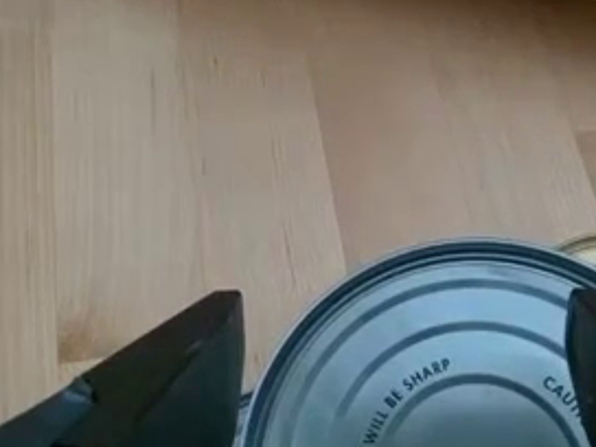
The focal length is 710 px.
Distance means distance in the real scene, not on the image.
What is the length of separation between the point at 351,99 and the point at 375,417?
0.156 metres

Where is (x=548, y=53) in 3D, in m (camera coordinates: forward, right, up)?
(0.274, 0.099, 0.067)

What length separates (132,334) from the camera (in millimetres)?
233

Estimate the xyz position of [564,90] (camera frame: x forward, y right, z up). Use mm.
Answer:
(268, 103, 51)

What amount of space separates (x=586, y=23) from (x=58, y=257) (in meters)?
0.220

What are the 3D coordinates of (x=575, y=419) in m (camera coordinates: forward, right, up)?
(0.127, 0.050, -0.035)

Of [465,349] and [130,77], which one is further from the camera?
[130,77]

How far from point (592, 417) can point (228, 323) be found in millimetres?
51

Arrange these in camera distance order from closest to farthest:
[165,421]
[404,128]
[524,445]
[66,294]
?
[165,421]
[524,445]
[66,294]
[404,128]

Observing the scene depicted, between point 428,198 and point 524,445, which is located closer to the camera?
point 524,445

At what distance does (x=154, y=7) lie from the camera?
27.9 cm

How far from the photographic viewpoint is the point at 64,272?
0.240m

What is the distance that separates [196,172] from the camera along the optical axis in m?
0.254

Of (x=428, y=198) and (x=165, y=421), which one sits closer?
(x=165, y=421)

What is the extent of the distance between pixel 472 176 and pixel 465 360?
0.434ft

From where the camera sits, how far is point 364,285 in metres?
0.140

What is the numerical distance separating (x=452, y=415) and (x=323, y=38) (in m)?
0.181

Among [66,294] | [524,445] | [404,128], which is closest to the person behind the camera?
[524,445]

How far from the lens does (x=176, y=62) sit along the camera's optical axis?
0.886ft

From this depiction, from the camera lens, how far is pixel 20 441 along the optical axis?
0.064m

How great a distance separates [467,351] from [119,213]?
5.88 inches

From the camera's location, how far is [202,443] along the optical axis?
0.278ft

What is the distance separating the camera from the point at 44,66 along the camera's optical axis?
0.268m
